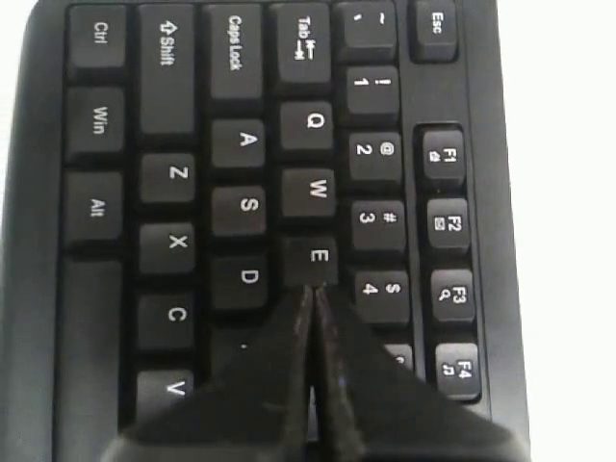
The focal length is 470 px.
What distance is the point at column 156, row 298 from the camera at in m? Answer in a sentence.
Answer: The distance between the lens and the point at column 156, row 298 is 0.127 m.
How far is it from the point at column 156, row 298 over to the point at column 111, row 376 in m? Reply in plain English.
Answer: Straight-line distance, the point at column 156, row 298 to the point at column 111, row 376: 0.023 m.
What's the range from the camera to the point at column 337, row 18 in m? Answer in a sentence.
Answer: The point at column 337, row 18 sits 0.138 m from the camera.
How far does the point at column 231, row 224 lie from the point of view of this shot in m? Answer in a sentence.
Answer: From where the picture was taken, the point at column 231, row 224 is about 0.130 m away.
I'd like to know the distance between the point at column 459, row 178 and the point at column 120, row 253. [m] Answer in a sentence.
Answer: The distance of the point at column 459, row 178 from the point at column 120, row 253 is about 0.095 m.
